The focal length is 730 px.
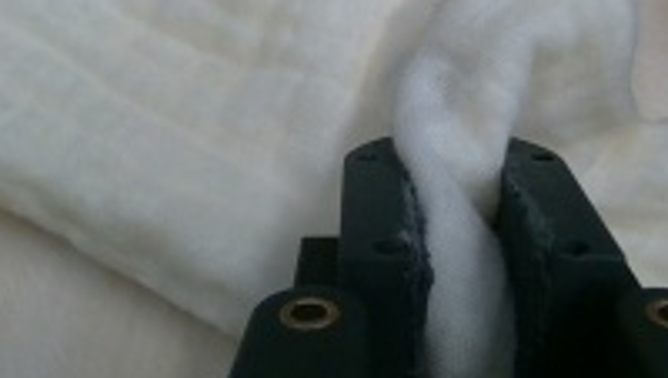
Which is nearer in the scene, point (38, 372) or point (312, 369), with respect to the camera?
point (312, 369)

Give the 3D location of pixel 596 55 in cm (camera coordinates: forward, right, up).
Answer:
(11.7, 4.4, 2.2)

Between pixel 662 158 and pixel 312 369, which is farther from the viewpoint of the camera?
pixel 662 158

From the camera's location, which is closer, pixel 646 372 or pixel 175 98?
pixel 646 372

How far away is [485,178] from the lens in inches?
3.76

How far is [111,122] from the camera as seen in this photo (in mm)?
108

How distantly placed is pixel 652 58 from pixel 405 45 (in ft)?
0.192

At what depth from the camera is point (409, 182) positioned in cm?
9.5

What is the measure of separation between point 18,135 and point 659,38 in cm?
12.2

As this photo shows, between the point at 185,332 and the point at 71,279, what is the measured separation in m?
0.027

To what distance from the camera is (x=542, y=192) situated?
87 millimetres

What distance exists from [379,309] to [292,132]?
40 millimetres

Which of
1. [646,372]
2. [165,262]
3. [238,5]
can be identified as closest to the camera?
[646,372]

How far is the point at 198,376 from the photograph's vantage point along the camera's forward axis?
11.0cm

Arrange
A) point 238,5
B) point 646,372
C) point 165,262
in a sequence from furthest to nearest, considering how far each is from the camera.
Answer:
point 238,5, point 165,262, point 646,372

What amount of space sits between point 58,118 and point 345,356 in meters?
0.064

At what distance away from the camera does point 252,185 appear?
104 millimetres

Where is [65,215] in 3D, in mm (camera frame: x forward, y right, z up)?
(104, -37, -4)

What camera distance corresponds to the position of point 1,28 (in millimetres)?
114

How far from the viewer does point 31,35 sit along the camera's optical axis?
11.4 centimetres

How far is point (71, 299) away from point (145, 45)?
0.043m

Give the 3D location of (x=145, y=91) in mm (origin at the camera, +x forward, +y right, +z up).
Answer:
(112, -28, 15)

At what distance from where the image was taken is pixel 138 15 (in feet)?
0.392
